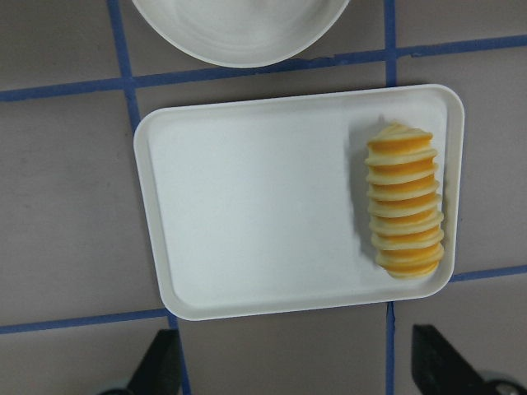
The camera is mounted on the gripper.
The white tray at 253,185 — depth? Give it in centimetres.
Estimated at 37.9 centimetres.

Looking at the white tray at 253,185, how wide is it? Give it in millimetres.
Around 310 millimetres across.

